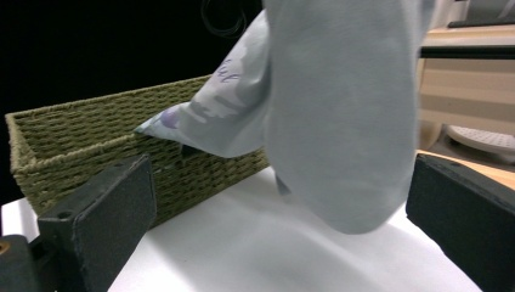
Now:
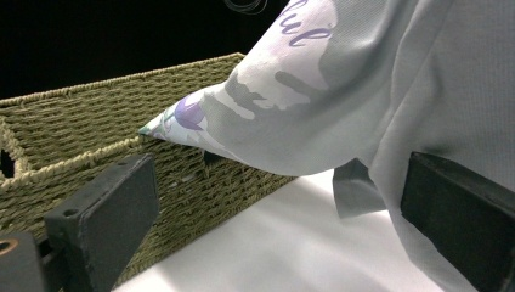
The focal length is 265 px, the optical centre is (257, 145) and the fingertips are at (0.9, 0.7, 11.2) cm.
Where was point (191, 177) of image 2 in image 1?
[171, 165]
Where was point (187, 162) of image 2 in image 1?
[169, 154]
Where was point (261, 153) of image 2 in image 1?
[212, 143]
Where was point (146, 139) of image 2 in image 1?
[139, 136]
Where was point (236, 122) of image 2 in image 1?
[196, 124]
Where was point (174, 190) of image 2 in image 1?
[158, 175]
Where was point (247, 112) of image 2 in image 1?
[201, 118]
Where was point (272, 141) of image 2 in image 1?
[217, 136]
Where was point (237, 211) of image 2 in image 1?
[208, 195]
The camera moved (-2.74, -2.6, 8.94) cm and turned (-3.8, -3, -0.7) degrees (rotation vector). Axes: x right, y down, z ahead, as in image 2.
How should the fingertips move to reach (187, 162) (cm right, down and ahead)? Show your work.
In image 1: (169, 154)
Lens distortion: small
Corrected for the turn = (169, 154) rotated by (3.8, 3, 0.7) degrees = (184, 135)
Disparity in y = 135 - 162 = -27 px
Pixels from centre = 135 - 145 = -10 px
Depth = (focal length * move down - pixels from centre * move ahead) / disparity = (265 * (-2.6) - (-10) * 8.94) / (-27) = (-689 - (-89.4)) / (-27) = -599.6 / (-27) = 22.2 cm
Right of the camera = (x - centre x) * depth / focal length = (187 - 257) * 22.2 / 265 = -5.9 cm
Down from the camera = (y - centre y) * depth / focal length = (162 - 145) * 22.2 / 265 = 1.4 cm
Offset = (right, down, depth) - fingertips = (-5.9, 1.4, 22.2) - (0.9, 0.7, 11.2) = (-6.8, 0.7, 11.0) cm
Would the fingertips close on that exact spot? no
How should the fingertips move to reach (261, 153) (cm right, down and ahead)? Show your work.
In image 1: (212, 143)
Lens distortion: small
Corrected for the turn = (212, 143) rotated by (3.8, 3, 0.7) degrees = (226, 125)
Disparity in x = 226 - 261 = -35 px
Pixels from centre = 226 - 257 = -31 px
Depth = (focal length * move right - pixels from centre * move ahead) / disparity = (265 * (-2.74) - (-31) * 8.94) / (-35) = (-726.1 - (-277.14)) / (-35) = -448.96 / (-35) = 12.8 cm
Right of the camera = (x - centre x) * depth / focal length = (261 - 257) * 12.8 / 265 = 0.2 cm
Down from the camera = (y - centre y) * depth / focal length = (153 - 145) * 12.8 / 265 = 0.4 cm
Offset = (right, down, depth) - fingertips = (0.2, 0.4, 12.8) - (0.9, 0.7, 11.2) = (-0.7, -0.3, 1.6) cm
Would the fingertips close on that exact spot? no
